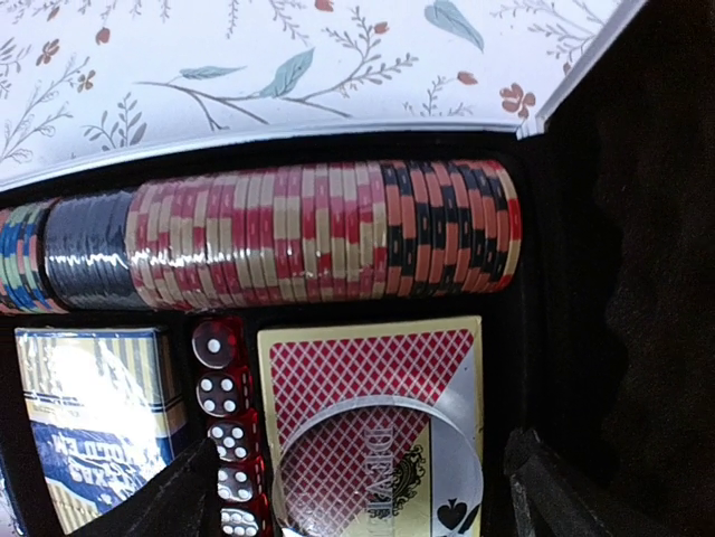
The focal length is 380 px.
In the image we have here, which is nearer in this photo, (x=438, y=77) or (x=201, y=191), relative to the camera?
(x=201, y=191)

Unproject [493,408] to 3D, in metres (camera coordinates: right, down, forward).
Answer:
(0.040, 0.043, 0.104)

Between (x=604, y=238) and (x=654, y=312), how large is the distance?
24 mm

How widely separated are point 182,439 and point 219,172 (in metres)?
0.08

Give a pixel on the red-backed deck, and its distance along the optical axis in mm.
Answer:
(374, 375), 103 mm

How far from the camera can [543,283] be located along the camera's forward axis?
9.7 cm

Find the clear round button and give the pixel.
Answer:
(380, 471)

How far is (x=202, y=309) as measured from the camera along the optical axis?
10.1cm

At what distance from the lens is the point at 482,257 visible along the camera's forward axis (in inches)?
3.66

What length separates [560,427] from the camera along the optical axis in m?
0.09

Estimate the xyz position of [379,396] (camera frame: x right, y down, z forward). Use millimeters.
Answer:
(6, 36, 102)

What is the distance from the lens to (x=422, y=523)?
0.10 meters

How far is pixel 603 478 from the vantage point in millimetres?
87

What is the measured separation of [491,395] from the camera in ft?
0.35

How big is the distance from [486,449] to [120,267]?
0.12m

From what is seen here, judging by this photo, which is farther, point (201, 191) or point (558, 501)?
point (201, 191)

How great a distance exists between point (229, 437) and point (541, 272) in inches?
4.18

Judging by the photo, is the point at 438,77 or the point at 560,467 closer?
the point at 560,467

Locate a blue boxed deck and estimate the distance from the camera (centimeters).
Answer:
(95, 425), 9.7 centimeters

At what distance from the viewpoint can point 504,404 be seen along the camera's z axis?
0.10m
